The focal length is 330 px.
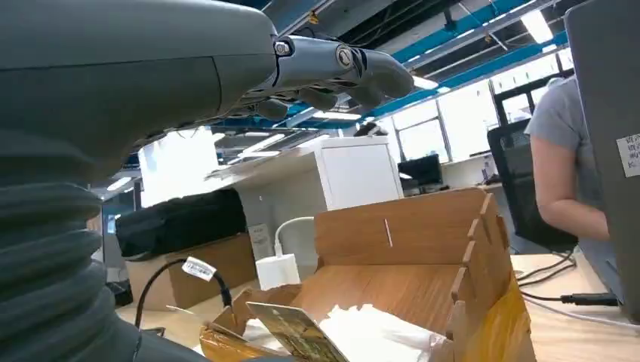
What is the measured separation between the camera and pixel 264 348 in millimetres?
218

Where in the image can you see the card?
(290, 331)

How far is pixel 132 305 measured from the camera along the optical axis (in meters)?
0.834
